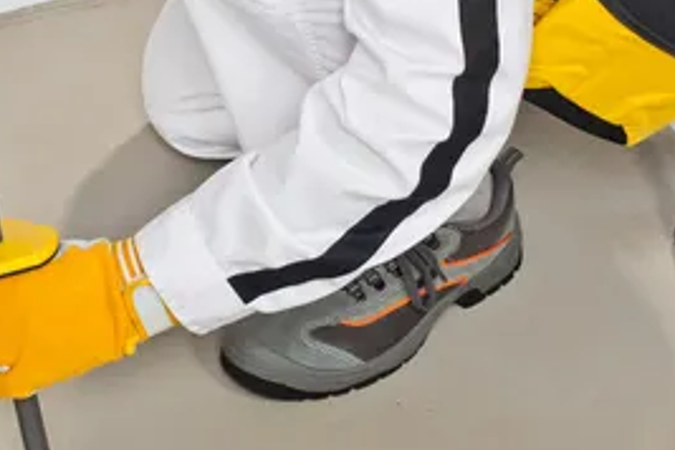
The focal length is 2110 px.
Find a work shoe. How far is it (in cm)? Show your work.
Position in the image: (380, 307)
Edges: (246, 388), (519, 223)
Size in the image = sqrt((519 - 246)**2 + (388 - 223)**2) = 319 px
Real size ~ 31.2 cm
Depth = focal length * real size / size in the image = 2110 * 31.2 / 319 = 206.4 cm
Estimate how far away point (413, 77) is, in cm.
170.1
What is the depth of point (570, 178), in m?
2.279
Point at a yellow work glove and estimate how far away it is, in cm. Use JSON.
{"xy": [44, 307], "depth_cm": 180.7}
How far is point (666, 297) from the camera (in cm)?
216.9
